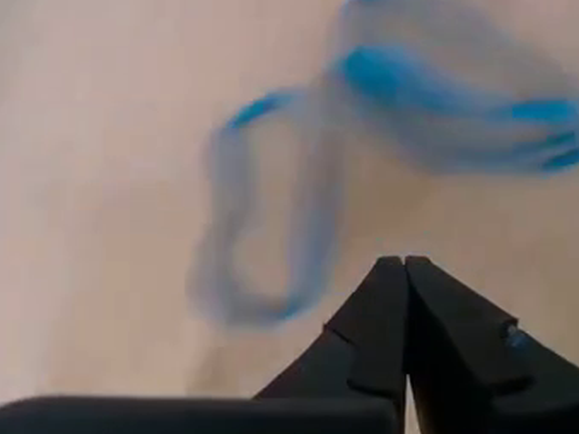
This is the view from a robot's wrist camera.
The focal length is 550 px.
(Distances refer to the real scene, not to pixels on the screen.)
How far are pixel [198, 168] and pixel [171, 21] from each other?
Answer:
Around 44 millimeters
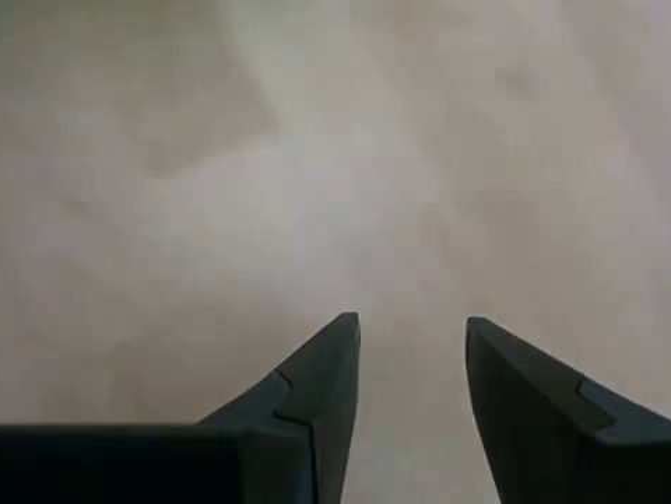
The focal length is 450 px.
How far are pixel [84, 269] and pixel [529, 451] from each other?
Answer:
Around 137 millimeters
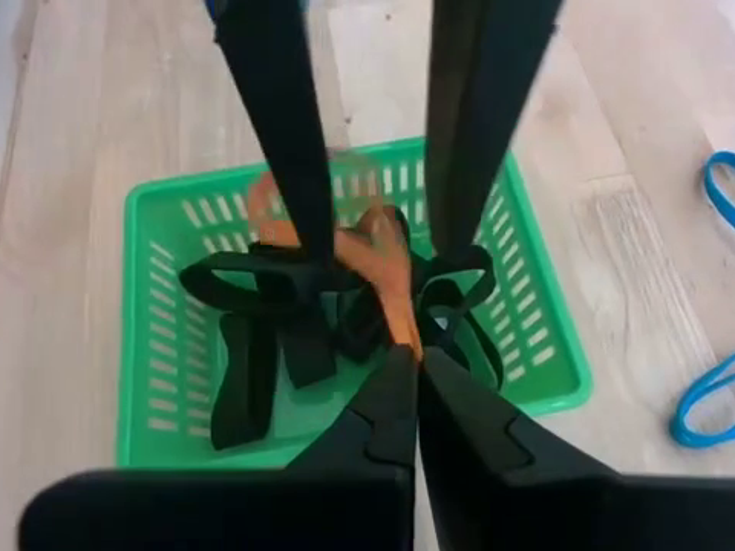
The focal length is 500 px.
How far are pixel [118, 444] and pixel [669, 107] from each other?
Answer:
Around 306 millimeters
